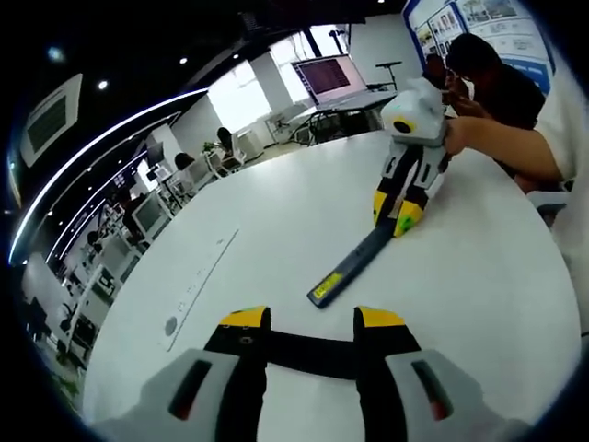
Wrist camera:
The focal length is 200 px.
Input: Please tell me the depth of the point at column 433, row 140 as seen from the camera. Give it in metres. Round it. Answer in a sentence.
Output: From where the picture was taken, the point at column 433, row 140 is about 0.18 metres away.
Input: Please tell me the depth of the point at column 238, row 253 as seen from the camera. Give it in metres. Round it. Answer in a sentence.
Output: From where the picture was taken, the point at column 238, row 253 is about 0.33 metres away.
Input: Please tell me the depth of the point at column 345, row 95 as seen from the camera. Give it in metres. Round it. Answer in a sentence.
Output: From where the picture was taken, the point at column 345, row 95 is about 0.70 metres away.
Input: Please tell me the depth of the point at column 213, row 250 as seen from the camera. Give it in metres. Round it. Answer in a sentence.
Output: From where the picture was taken, the point at column 213, row 250 is about 0.38 metres away.
